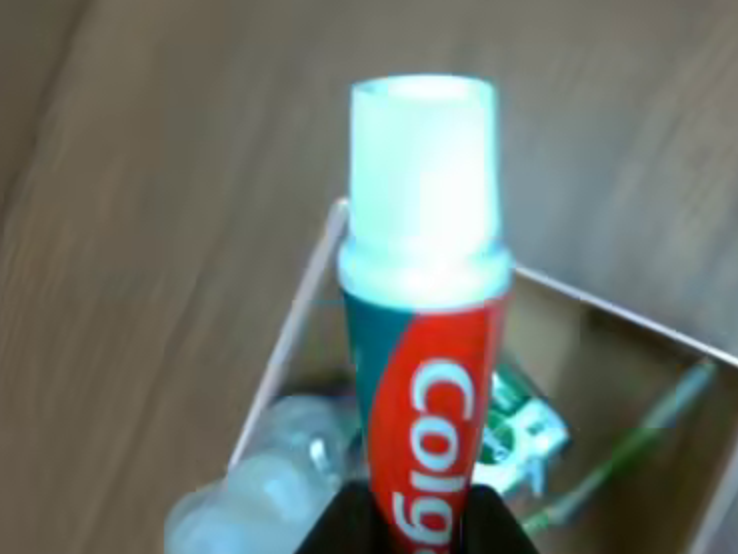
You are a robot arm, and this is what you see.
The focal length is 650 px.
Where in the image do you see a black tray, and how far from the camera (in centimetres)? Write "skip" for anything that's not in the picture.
skip
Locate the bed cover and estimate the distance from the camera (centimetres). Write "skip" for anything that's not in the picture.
skip
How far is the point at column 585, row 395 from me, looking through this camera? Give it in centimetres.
The camera is 34.5 cm from the point at column 585, row 395.
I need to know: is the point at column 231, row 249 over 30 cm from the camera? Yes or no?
yes
